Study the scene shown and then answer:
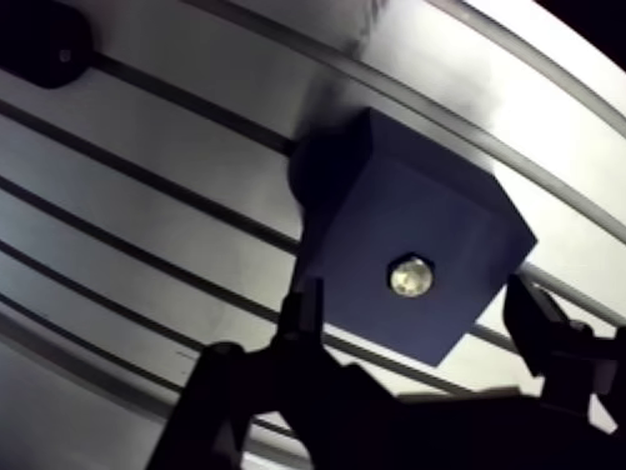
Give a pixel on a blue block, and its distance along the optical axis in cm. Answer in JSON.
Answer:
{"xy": [367, 213], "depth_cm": 17.2}

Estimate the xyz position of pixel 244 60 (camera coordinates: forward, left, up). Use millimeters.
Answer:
(218, 33, 83)

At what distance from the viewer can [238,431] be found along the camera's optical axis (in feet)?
0.394

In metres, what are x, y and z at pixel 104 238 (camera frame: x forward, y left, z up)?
(0.276, 0.129, -0.002)

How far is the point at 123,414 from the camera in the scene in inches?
13.16

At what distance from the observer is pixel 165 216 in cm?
26.2

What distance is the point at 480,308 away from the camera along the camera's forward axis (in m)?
0.187

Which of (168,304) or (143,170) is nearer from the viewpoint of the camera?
(143,170)

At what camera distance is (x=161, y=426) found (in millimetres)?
337

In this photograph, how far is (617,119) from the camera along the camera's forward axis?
0.710 feet

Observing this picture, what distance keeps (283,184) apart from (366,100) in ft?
0.200

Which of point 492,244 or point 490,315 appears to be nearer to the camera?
point 492,244

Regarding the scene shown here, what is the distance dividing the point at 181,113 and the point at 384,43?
4.18 inches

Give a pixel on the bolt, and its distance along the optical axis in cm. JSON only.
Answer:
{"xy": [409, 275], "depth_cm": 18.1}

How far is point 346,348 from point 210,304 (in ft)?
0.294

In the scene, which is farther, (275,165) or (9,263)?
(9,263)

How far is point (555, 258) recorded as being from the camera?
9.89 inches

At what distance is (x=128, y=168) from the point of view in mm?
255

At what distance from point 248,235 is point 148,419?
7.19 inches
